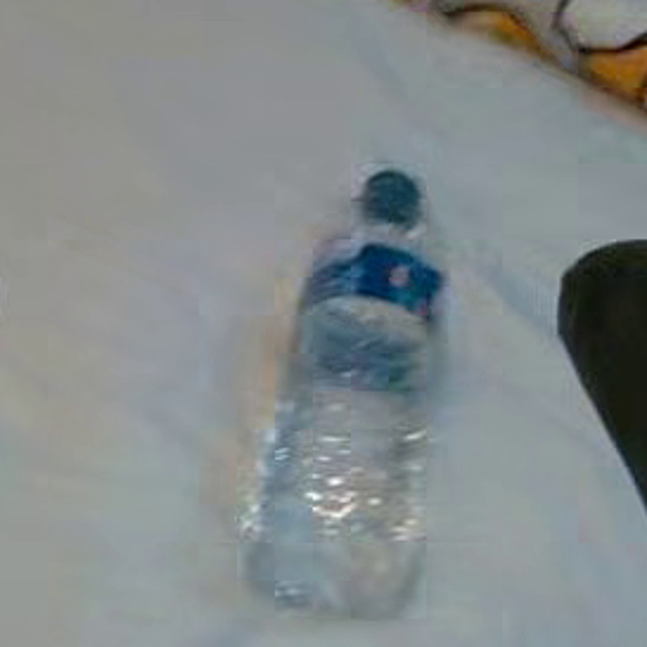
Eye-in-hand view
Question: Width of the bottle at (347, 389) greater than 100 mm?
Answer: no

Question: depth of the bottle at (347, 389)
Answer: Approximately 39.1 cm.

